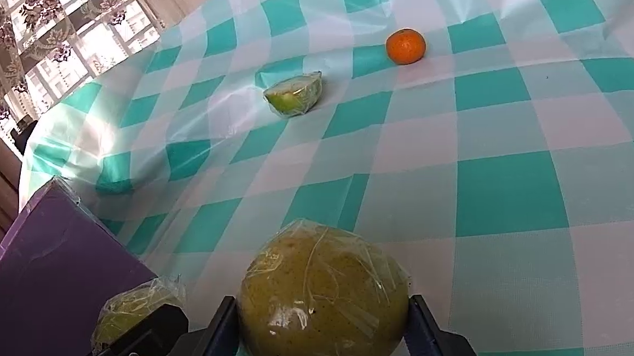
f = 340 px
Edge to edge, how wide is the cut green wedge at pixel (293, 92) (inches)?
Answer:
Around 2.2 in across.
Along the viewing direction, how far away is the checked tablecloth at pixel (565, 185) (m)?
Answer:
Around 0.136 m.
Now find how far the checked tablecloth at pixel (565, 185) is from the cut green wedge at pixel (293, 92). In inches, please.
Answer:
Around 9.8 in.
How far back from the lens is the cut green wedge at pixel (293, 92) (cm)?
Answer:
About 30.6 cm from the camera.
